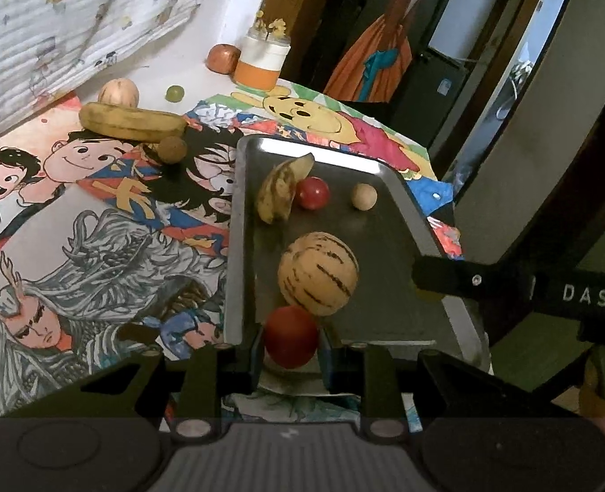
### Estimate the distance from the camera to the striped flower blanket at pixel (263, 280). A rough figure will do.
Can't see any striped flower blanket.

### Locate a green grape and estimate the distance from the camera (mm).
(174, 93), 391 mm

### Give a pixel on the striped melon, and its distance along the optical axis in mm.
(317, 272), 185 mm

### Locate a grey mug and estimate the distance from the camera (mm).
Not in view.

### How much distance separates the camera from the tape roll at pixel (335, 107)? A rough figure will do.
Tape roll not visible.

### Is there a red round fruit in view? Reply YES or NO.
YES.

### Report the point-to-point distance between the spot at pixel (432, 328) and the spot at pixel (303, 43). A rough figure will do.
About 724 mm.

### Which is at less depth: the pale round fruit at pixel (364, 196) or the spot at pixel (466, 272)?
The spot at pixel (466, 272).

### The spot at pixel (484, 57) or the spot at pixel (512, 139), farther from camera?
The spot at pixel (484, 57).

